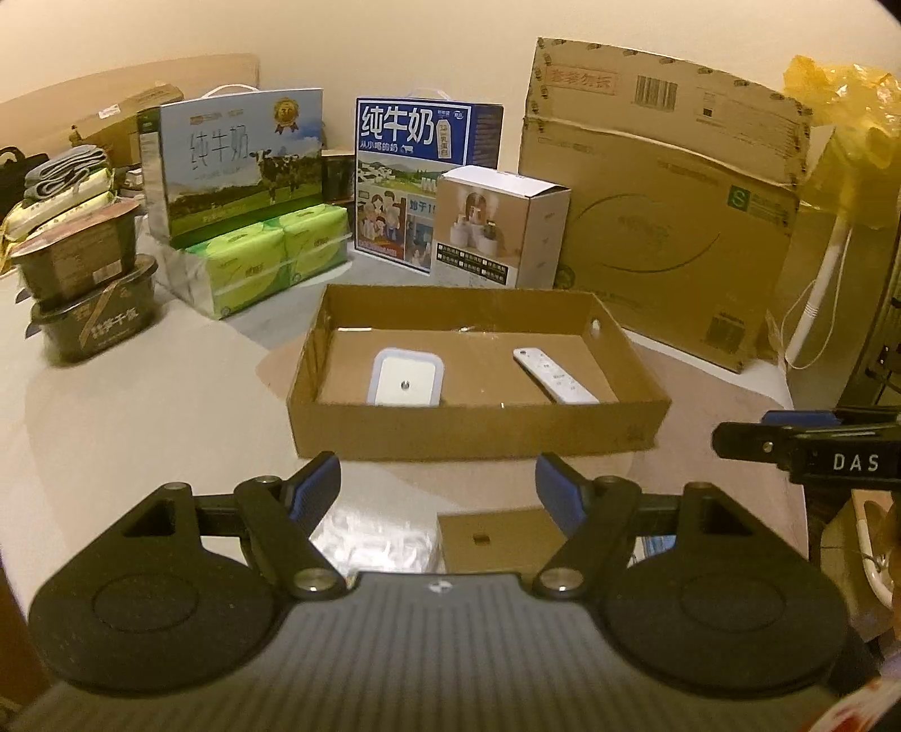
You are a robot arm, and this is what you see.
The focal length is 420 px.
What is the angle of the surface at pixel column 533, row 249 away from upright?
1°.
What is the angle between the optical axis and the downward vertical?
54°.
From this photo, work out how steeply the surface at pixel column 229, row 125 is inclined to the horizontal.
90°.
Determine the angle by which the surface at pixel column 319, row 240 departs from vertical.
2°.
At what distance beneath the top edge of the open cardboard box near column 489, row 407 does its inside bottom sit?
0.06 m.
